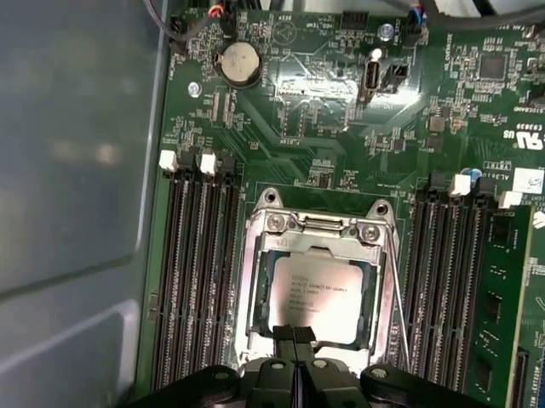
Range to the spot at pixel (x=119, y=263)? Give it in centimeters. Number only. 15.8
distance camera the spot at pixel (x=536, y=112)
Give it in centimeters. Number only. 15.8
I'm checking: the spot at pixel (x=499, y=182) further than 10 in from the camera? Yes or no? No.
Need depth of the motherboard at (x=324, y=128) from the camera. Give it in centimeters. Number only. 17.0
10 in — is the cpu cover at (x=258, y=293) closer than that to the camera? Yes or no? Yes.
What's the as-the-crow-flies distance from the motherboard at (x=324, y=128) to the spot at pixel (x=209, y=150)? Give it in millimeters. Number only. 59
